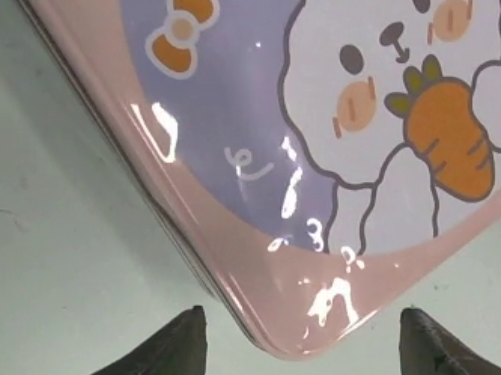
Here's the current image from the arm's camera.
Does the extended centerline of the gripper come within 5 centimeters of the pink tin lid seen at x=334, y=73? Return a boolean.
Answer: true
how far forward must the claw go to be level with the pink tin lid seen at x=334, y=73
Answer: 7.4 centimeters
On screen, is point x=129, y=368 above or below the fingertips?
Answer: below
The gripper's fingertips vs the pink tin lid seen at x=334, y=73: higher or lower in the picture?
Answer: lower
